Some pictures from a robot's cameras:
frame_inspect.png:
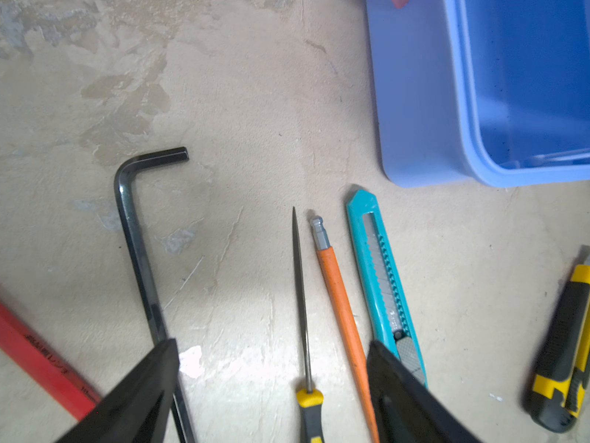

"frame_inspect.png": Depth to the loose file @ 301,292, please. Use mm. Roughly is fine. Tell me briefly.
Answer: That's 173 millimeters.
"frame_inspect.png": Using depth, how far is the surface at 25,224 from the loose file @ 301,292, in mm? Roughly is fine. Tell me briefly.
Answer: Around 167 millimeters.
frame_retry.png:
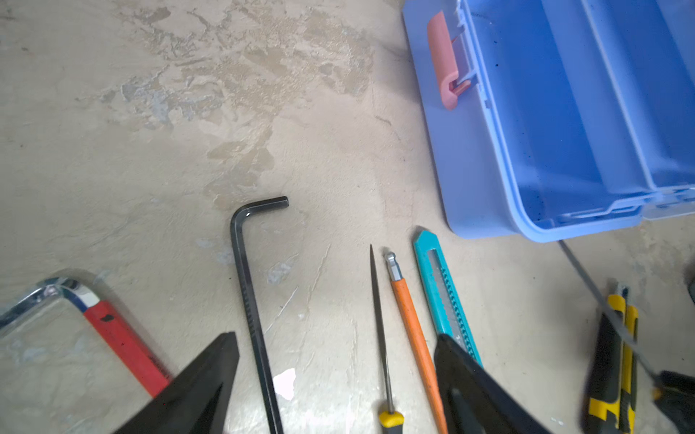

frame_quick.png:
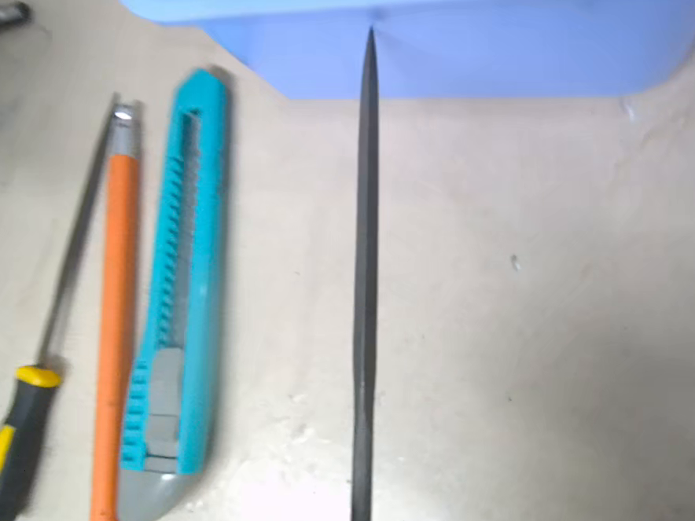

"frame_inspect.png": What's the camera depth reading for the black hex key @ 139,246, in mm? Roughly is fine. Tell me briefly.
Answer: It's 137 millimeters away.
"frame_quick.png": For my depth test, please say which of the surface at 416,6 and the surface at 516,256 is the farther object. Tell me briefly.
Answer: I think the surface at 516,256.
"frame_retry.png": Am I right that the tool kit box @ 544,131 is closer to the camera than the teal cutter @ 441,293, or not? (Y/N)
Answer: N
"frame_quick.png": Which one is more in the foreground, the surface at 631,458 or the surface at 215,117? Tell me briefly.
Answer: That would be the surface at 631,458.
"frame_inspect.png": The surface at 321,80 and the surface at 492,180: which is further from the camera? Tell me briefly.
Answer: The surface at 321,80 is deeper.
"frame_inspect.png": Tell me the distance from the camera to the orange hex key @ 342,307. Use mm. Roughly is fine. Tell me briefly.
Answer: I'd say 174 millimeters.
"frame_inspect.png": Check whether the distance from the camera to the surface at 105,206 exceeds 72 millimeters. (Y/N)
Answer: Y
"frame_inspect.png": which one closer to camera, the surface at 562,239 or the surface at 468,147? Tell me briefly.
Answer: I'd say the surface at 468,147.
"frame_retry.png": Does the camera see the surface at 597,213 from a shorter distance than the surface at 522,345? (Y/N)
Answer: Y
